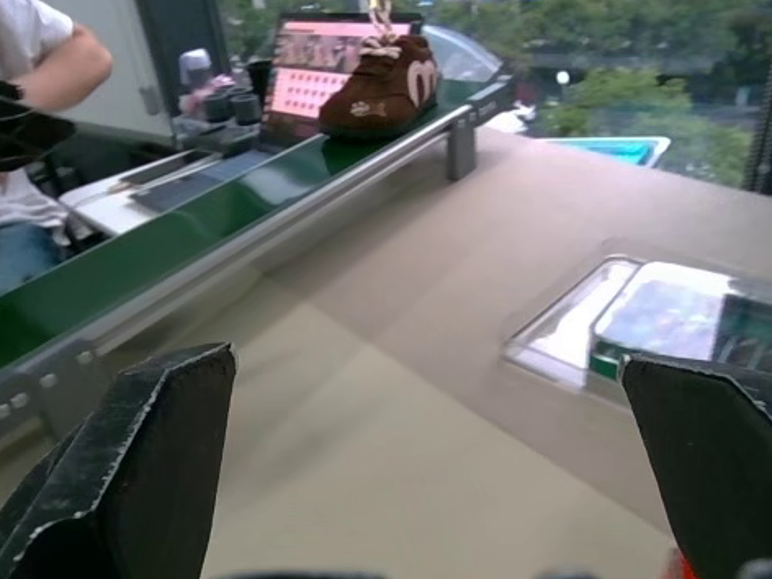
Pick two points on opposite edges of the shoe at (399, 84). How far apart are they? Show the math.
Real size: about 8.9 cm
Edge pixels: (359, 66), (436, 102)
Size in pixels = sqrt((436 - 359)^2 + (102 - 66)^2) = 85 px
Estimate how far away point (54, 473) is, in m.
0.062
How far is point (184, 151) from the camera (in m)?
1.078
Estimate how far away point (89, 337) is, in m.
0.371
